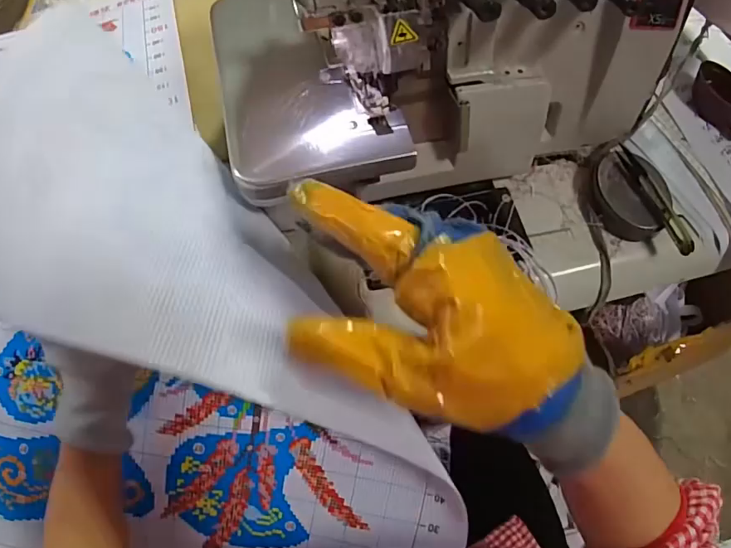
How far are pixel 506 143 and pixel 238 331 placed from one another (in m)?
0.259

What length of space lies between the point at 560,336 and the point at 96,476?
10.73 inches

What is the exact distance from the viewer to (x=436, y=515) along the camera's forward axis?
1.168 ft

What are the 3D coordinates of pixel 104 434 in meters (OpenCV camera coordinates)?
(-0.155, 0.096, 0.271)

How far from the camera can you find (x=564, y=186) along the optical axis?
42.3 centimetres

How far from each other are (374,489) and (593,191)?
0.299 m

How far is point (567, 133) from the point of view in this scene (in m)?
0.407

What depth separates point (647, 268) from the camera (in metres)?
0.392

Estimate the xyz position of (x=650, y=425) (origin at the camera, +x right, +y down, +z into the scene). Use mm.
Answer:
(708, 331, 1067)

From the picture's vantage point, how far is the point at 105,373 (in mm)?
270

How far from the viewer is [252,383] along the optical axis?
25.0cm

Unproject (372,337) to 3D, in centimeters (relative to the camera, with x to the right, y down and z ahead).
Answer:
(0.3, 2.4, 19.8)

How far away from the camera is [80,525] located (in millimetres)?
258

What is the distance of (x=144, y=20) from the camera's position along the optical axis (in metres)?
0.543

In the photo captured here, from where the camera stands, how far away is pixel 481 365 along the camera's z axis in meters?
0.182
